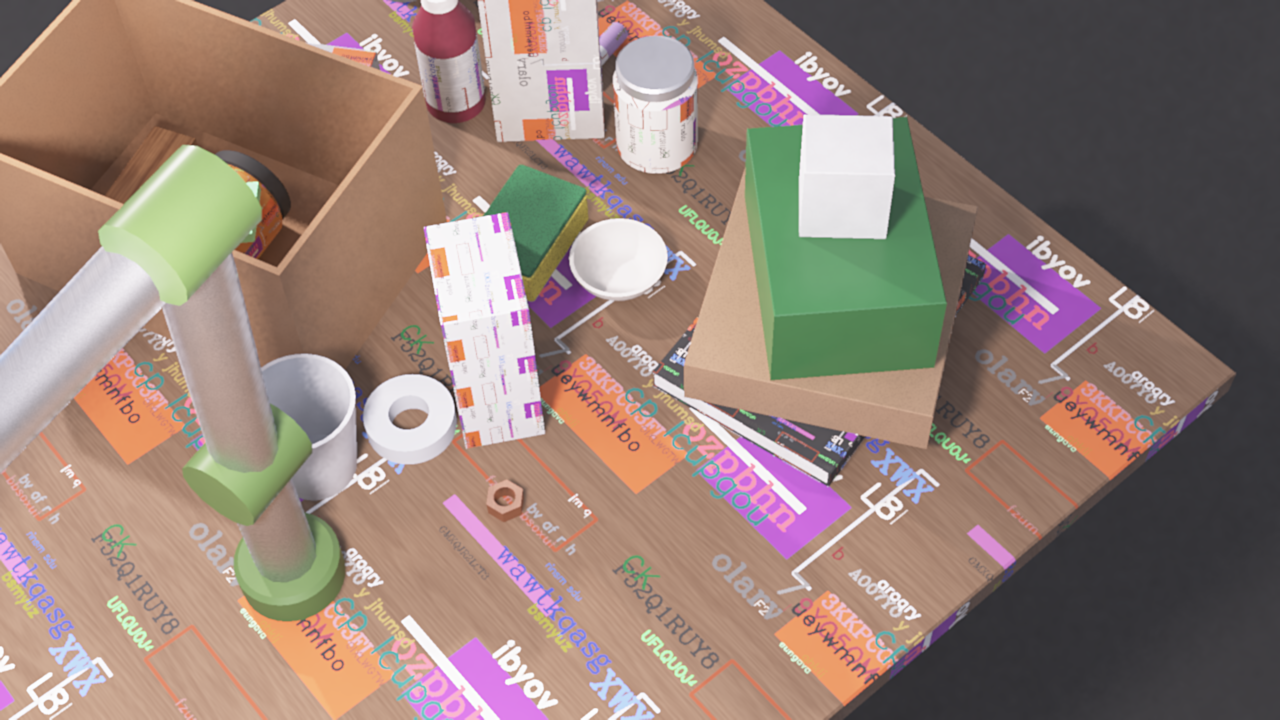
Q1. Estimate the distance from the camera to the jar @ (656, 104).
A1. It's about 1.48 meters away.

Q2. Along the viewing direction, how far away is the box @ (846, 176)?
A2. Around 1.26 meters.

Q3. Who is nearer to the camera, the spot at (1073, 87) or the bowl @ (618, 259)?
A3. The bowl @ (618, 259) is the nearer one.

